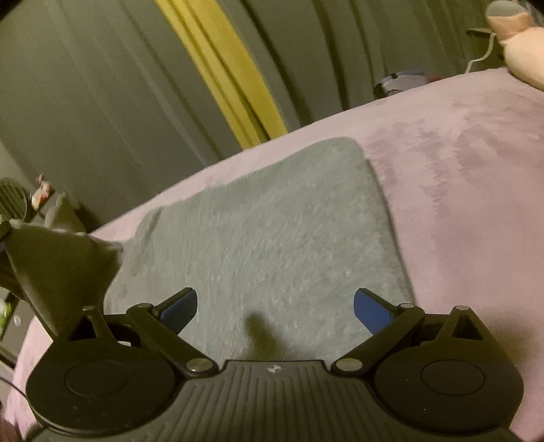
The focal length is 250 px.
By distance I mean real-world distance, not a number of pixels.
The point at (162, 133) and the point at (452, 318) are 126.0 centimeters apart.
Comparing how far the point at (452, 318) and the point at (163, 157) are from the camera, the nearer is the point at (452, 318).
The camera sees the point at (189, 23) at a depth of 71.7 centimeters.
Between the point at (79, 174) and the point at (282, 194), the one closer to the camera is the point at (282, 194).
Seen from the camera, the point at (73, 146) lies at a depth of 102.4 centimeters.
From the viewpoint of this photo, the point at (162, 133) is 105.0 centimeters away.
